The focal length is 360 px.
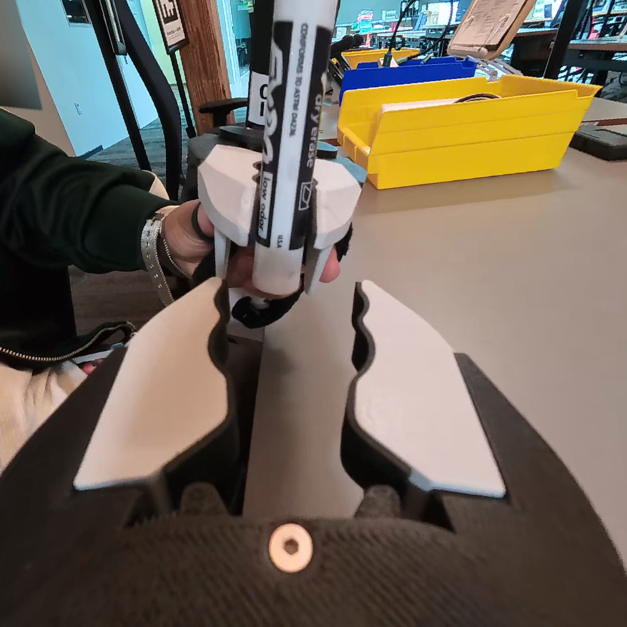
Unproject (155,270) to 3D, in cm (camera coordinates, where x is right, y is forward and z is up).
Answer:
(-12.8, 27.7, 3.5)

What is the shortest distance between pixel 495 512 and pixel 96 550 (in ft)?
0.204

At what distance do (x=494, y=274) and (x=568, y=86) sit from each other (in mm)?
366

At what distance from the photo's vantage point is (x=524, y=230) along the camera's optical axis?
1.291 ft

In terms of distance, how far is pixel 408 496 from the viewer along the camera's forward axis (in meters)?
0.068

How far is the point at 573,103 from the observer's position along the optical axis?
46.2cm

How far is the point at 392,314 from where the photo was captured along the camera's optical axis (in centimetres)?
11.0

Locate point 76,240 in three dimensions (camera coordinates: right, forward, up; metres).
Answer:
(-0.206, 0.294, 0.064)

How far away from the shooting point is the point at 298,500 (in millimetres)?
182

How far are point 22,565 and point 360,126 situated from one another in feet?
2.270

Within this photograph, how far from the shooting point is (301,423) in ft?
0.709

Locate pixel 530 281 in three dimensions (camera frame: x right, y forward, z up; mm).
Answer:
(187, 320, 29)

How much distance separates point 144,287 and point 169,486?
1774 mm

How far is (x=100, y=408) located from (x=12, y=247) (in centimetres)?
33.5

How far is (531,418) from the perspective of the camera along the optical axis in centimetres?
21.6

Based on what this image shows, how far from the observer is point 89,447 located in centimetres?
6.6

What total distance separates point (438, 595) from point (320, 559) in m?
0.016

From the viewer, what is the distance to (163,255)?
10.42 inches
